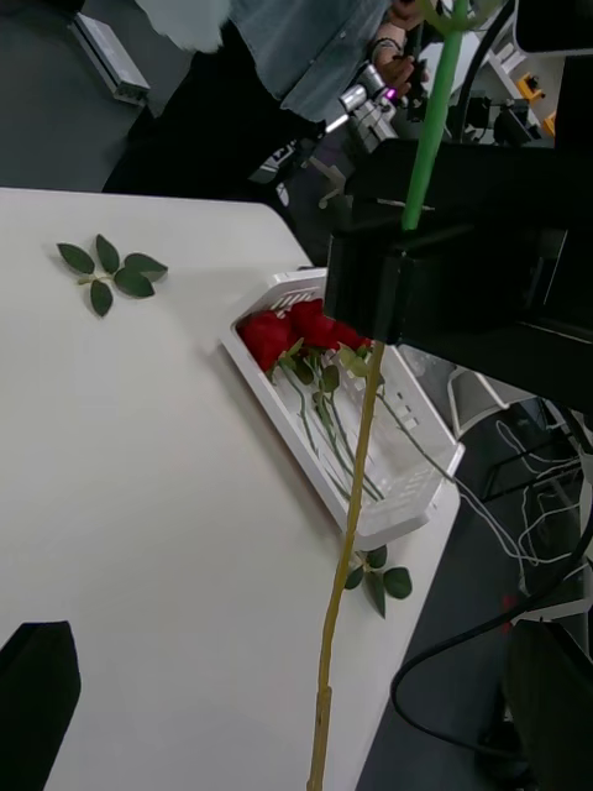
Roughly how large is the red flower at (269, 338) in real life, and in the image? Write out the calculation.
True span ≈ 6.4 cm
Edge pixels: (249, 318), (283, 351)
Span in pixels = √((283 - 249)² + (351 - 318)²) = 47 px
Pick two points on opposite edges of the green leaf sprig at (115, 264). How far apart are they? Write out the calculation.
True span ≈ 9.0 cm
Edge pixels: (98, 234), (135, 297)
Span in pixels = √((135 - 98)² + (297 - 234)²) = 73 px
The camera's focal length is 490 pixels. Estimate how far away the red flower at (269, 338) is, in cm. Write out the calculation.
Distance from the camera = focal length · true span / span in pixels = 490 · 6.4 / 47 = 66.7 cm
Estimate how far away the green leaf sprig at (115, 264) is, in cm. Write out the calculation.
Distance from the camera = focal length · true span / span in pixels = 490 · 9.0 / 73 = 60.4 cm
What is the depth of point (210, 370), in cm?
62.5
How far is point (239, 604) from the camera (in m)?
0.486
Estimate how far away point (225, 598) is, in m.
0.479
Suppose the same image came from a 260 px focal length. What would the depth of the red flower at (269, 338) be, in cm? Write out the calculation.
Distance from the camera = focal length · true span / span in pixels = 260 · 6.4 / 47 = 35.4 cm
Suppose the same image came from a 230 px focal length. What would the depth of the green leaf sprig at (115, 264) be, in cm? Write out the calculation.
Distance from the camera = focal length · true span / span in pixels = 230 · 9.0 / 73 = 28.4 cm
